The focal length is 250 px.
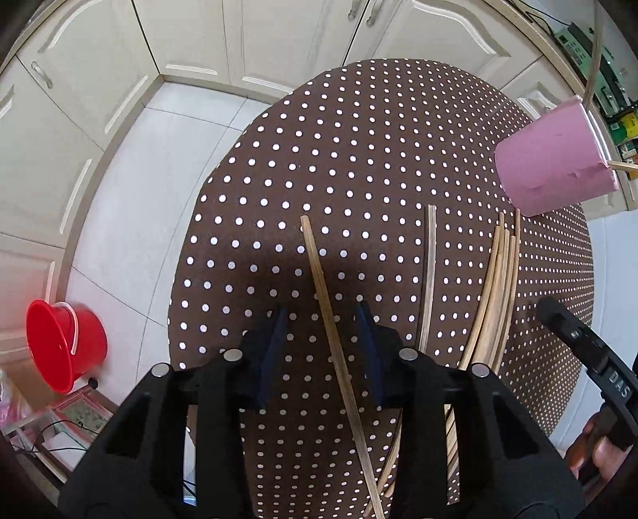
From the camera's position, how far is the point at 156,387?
0.054 m

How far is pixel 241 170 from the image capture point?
130mm

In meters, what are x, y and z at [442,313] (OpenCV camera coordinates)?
(0.078, 0.043, 0.141)

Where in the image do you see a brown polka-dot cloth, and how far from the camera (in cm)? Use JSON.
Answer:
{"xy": [359, 159], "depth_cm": 14.4}

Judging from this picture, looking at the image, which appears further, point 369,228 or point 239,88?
point 239,88

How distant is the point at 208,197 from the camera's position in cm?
12.4

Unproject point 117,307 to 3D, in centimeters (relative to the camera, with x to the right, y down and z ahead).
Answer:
(-75.8, 22.6, 66.3)

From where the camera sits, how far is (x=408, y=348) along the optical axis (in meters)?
0.077

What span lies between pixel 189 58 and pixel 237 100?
29.4 centimetres

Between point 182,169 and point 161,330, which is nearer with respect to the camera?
point 161,330

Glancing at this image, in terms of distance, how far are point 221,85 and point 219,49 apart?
226 mm

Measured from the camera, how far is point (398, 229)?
143 mm

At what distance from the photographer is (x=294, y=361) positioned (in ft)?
0.398

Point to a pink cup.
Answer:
(554, 159)

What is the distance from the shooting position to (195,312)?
115mm

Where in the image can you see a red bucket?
[64,343]

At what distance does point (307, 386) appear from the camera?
121mm

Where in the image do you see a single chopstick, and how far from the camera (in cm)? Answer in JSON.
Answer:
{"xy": [330, 319], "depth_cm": 12.6}

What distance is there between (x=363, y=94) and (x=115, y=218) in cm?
98.9

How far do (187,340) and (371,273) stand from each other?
0.109 meters

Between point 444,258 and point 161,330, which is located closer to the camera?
point 444,258
